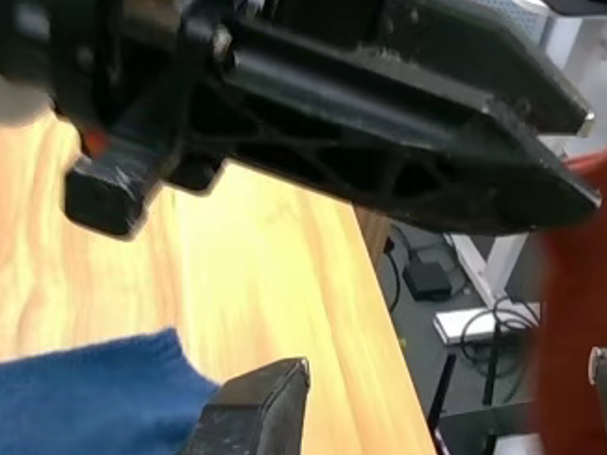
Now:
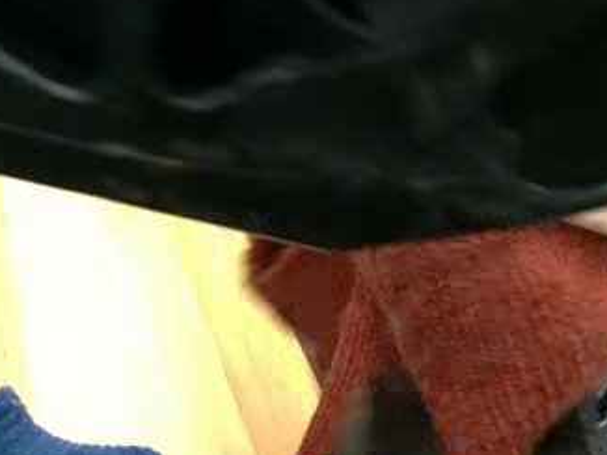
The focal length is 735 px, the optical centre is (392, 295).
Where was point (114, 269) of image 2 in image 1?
[260, 255]
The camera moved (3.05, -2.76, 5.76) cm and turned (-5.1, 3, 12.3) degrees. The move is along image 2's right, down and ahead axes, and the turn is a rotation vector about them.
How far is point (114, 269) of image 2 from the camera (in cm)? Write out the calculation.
Match in image 1: (260, 255)
Lens distortion: small
Corrected for the turn = (260, 255) rotated by (5.1, -3, -12.3) degrees = (206, 222)
Parallax in x = 206 - 114 = 92 px
Pixels from centre = 206 - 392 = -186 px
Depth = (focal length * move right - pixels from centre * move ahead) / parallax = (735 * 3.05 - (-186) * 5.76) / 92 = (2241.75 - (-1071.36)) / 92 = 3313.11 / 92 = 36.0 cm
